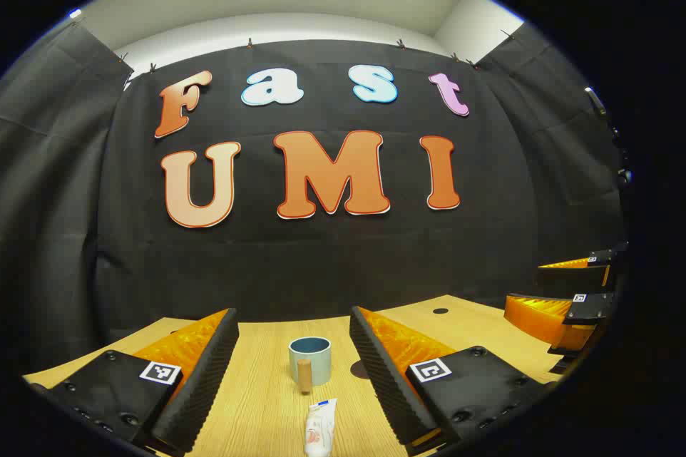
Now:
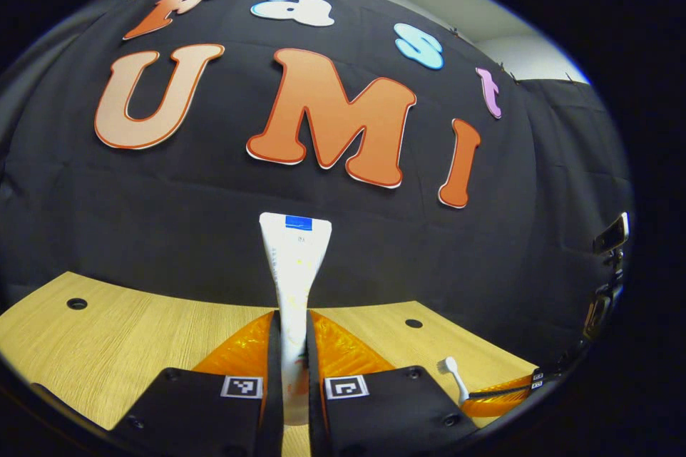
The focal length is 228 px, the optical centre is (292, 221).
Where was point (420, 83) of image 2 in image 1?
[382, 120]
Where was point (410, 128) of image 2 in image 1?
[384, 163]
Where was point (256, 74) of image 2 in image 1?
[266, 159]
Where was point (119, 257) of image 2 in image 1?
[207, 297]
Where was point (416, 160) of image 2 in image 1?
[397, 185]
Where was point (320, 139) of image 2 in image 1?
[322, 194]
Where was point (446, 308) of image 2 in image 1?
[481, 294]
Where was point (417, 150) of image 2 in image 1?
[396, 177]
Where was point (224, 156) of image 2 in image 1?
[264, 221]
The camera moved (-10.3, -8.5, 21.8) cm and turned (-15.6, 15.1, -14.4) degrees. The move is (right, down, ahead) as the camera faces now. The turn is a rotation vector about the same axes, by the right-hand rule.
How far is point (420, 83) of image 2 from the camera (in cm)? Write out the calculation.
Match in image 1: (382, 120)
Lens distortion: too large to triangulate
Depth by eye: about 46.2 cm
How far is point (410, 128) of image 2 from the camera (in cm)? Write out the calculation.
Match in image 1: (384, 163)
Lens distortion: too large to triangulate
Depth by eye: about 48.5 cm
